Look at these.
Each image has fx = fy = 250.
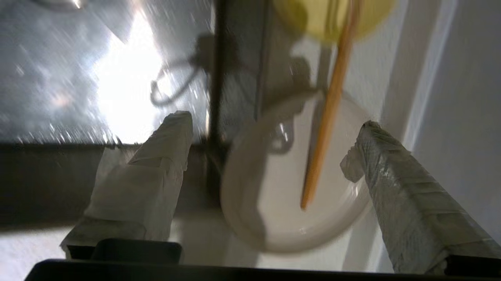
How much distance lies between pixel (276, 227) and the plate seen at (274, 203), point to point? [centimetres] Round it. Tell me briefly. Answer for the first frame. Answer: approx 3 centimetres
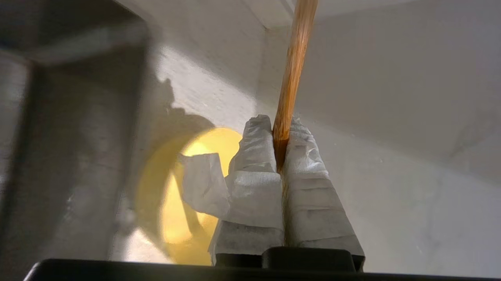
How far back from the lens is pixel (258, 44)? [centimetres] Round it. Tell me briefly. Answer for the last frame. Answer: Approximately 34 centimetres.
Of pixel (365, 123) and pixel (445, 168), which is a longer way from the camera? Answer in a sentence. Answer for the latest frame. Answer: I think pixel (365, 123).
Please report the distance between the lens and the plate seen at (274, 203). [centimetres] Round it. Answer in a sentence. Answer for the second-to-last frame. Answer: The plate seen at (274, 203) sits about 30 centimetres away.
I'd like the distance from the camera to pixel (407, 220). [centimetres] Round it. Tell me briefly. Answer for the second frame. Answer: Somewhere near 26 centimetres.
